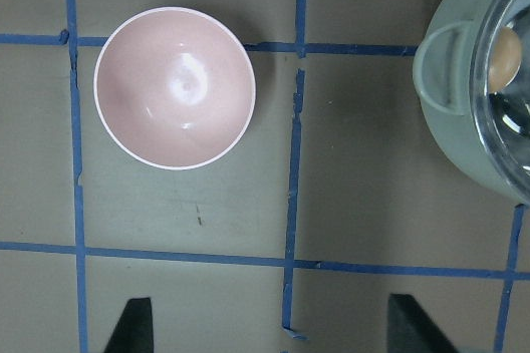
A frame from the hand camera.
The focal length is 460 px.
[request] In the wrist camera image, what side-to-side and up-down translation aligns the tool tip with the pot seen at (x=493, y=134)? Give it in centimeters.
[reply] right: 18.7 centimetres, up: 4.7 centimetres
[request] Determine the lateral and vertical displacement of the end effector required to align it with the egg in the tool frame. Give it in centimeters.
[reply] right: 22.3 centimetres, up: 11.5 centimetres
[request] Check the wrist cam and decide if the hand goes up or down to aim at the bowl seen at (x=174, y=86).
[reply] up
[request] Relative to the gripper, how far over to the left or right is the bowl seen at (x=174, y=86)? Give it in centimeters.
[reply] left: 7.3 centimetres
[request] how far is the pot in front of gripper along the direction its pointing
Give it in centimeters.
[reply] around 19.9 centimetres
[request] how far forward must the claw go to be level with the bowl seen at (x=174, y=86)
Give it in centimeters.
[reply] around 33.7 centimetres
